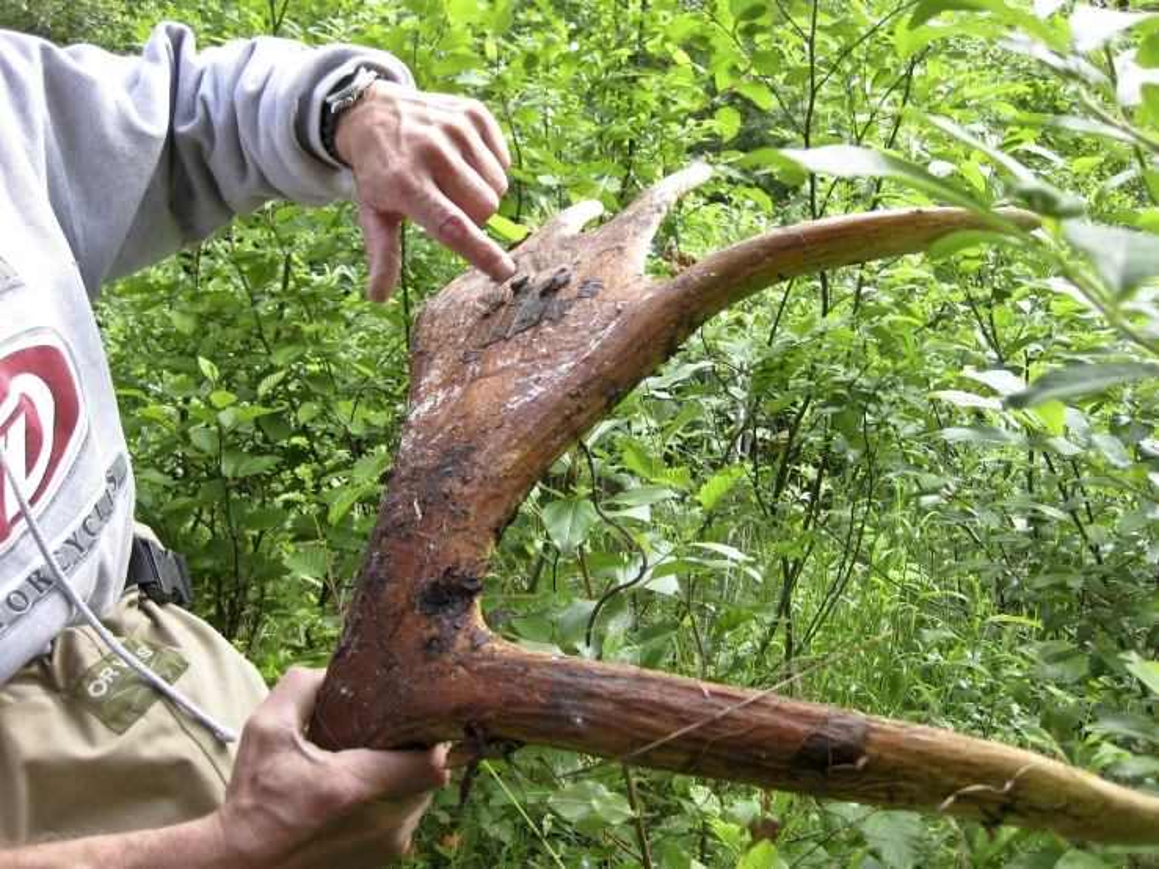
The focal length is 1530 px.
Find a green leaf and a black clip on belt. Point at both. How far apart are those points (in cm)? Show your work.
Green leaf: pixel (883, 168), depth ≈ 52.5 cm
Black clip on belt: pixel (159, 574), depth ≈ 96.8 cm
Difference across the image ≈ 41.2 cm
Depth difference = 96.8 - 52.5 = 44.3 cm
Distance = sqrt(difference across the image^2 + depth difference^2) = sqrt(41.2^2 + 44.3^2) = 60.5 cm
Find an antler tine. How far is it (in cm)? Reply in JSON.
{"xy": [651, 214], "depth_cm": 86.7}
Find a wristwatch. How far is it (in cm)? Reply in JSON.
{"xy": [341, 105], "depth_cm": 94.6}
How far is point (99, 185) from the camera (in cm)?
99.6
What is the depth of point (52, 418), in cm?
87.7
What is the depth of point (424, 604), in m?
0.70
